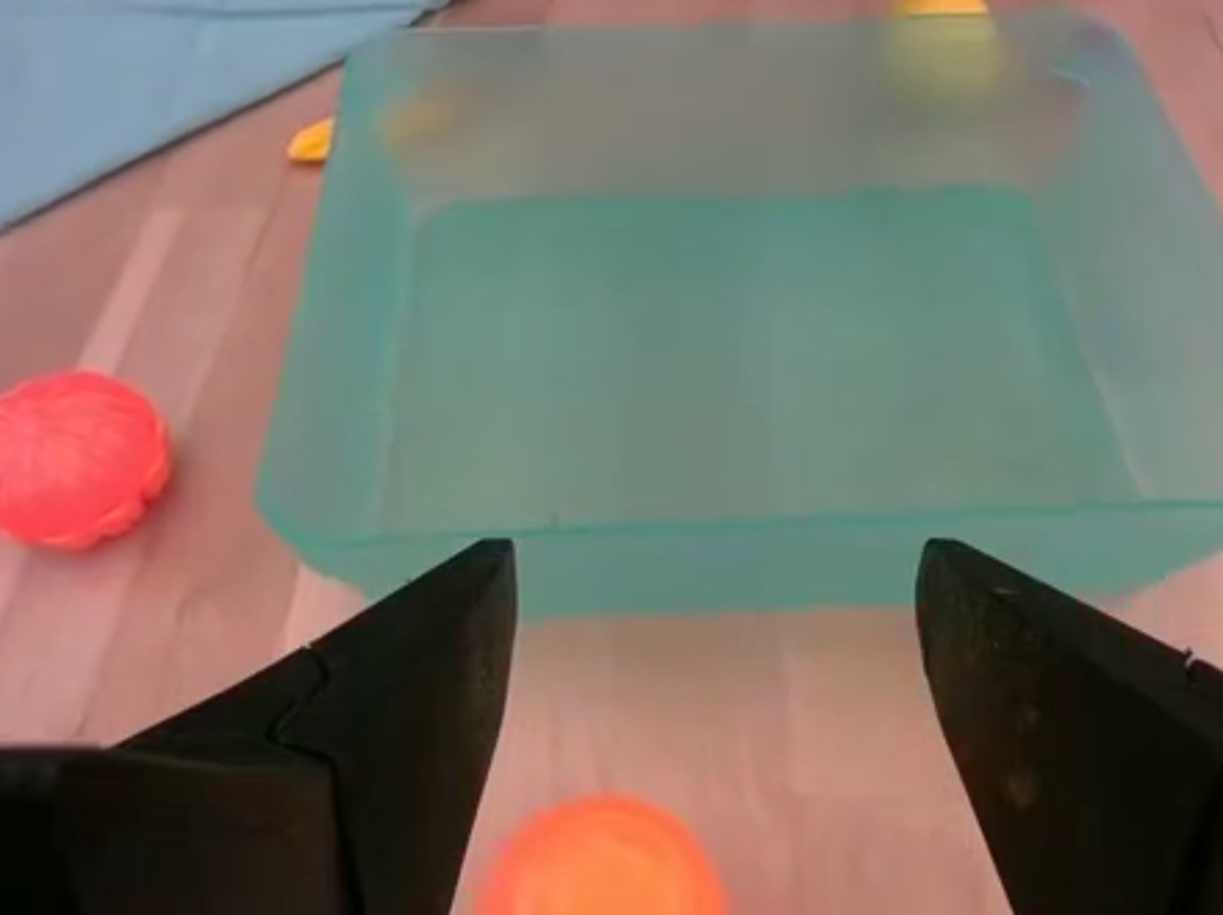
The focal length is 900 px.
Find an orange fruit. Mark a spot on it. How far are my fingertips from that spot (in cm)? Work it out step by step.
Where the fingertips would meet: pixel (723, 582), depth ≈ 11.0 cm
Orange fruit: pixel (600, 855), depth ≈ 18.4 cm
Forward = object depth − fingertip depth = 18.4 − 11.0 = 7.4 cm
Right of the fingertips ≈ -1.8 cm
Down from the fingertips ≈ 6.9 cm
Distance = √(forward² + right² + down²) = √(7.4² + (-1.8)² + 6.9²) = 10.3 cm
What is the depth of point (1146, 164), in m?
0.277
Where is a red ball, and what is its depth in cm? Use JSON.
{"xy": [67, 458], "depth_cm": 24.3}
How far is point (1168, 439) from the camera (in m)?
0.268
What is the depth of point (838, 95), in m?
0.317
